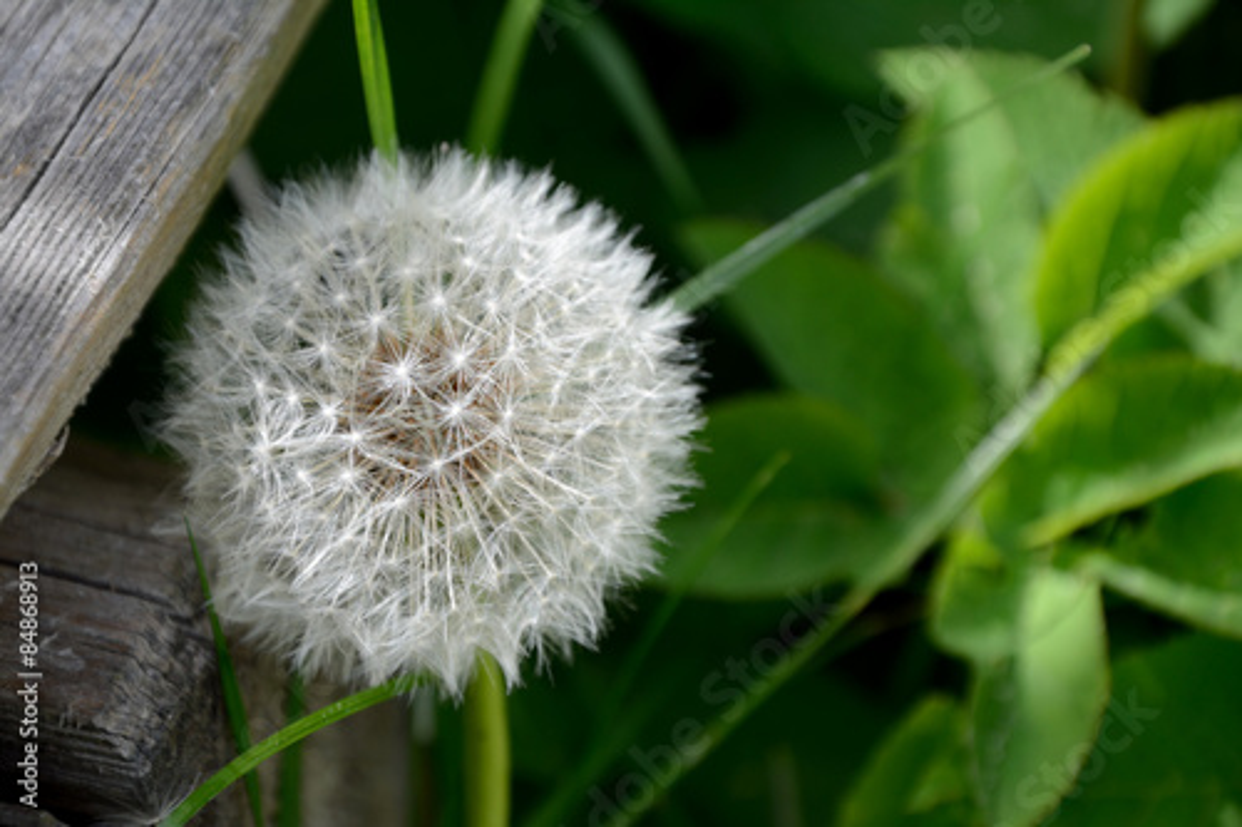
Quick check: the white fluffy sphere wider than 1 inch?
yes
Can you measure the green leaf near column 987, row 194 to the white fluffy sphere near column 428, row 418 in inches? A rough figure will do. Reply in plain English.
It comes to 3 inches.
